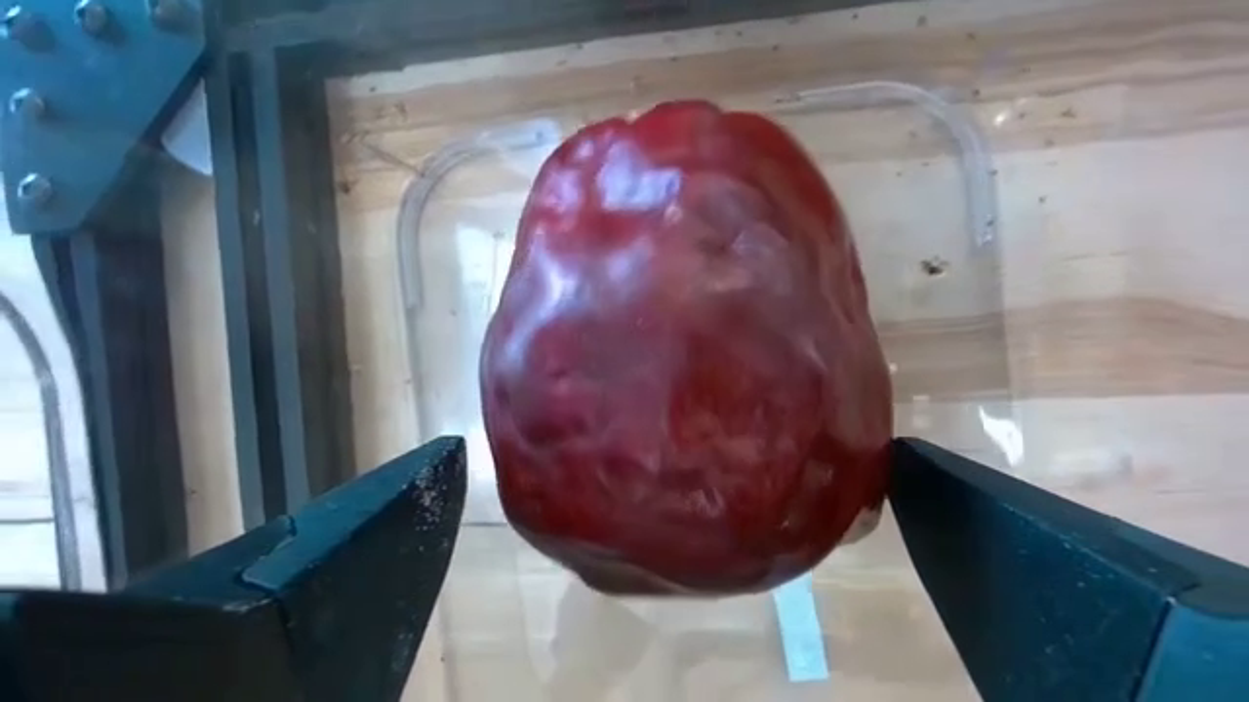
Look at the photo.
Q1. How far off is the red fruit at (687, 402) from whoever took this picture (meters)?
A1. 0.083

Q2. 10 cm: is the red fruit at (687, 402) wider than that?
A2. Nope.

